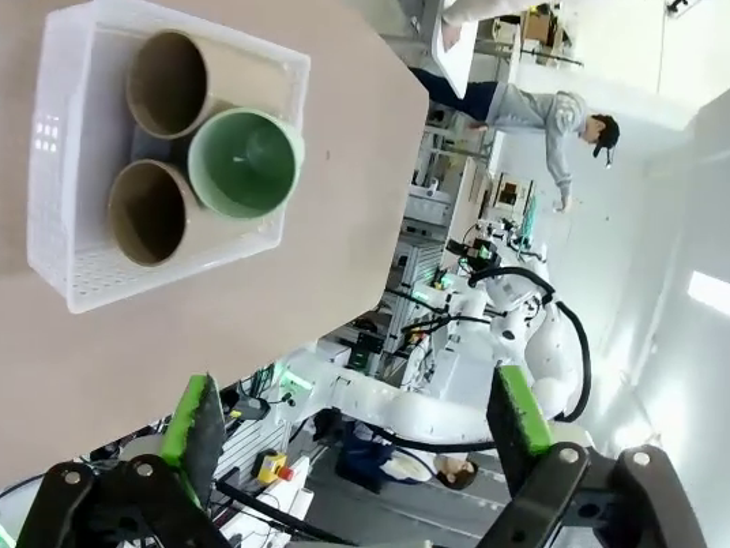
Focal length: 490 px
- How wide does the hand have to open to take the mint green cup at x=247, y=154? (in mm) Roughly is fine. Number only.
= 86
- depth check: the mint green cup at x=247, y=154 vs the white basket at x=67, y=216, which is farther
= mint green cup
